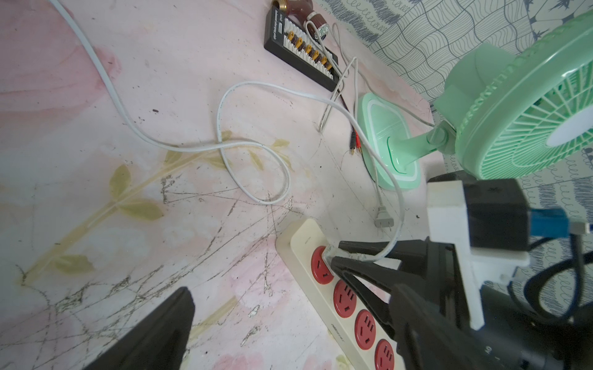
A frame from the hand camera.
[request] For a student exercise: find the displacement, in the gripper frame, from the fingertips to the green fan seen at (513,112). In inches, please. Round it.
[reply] right: 10 in, up: 2 in and forward: 7 in
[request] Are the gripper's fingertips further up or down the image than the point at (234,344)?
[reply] up
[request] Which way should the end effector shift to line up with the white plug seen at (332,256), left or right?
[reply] right
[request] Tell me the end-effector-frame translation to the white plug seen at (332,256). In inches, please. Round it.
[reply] right: 2 in, down: 3 in and forward: 4 in
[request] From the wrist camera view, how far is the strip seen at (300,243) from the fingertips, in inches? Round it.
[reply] 5 in
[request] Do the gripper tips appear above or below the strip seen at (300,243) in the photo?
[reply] below
